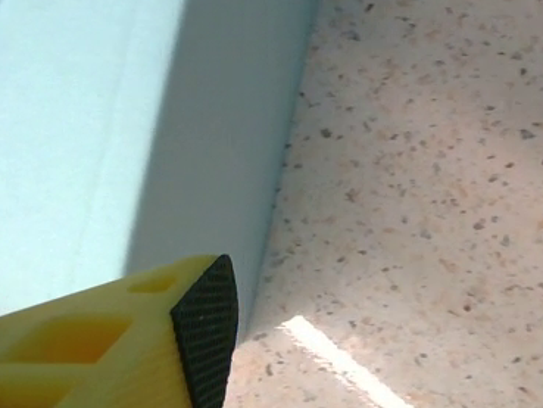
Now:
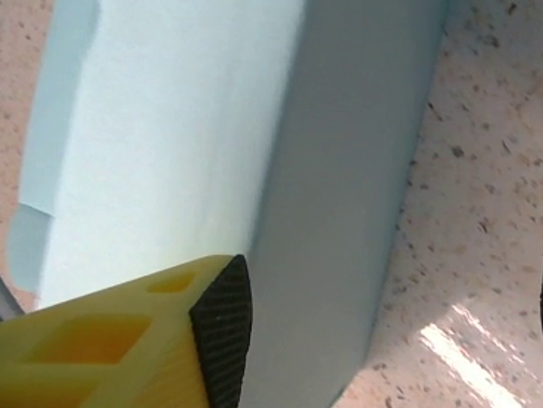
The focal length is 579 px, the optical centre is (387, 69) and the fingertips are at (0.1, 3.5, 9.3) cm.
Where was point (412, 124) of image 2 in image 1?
[286, 111]
